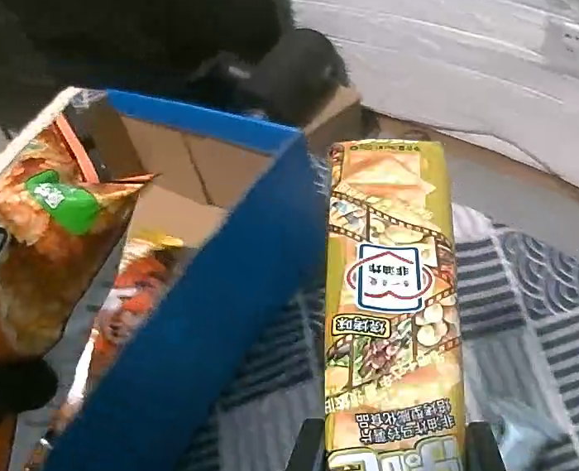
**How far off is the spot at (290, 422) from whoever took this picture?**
0.290 m

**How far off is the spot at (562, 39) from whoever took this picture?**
0.641 m

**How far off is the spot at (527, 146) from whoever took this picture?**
0.822 m

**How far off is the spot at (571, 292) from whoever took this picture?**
0.303 m

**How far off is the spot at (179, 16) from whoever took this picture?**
0.783 m

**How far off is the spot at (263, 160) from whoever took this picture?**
0.348 m

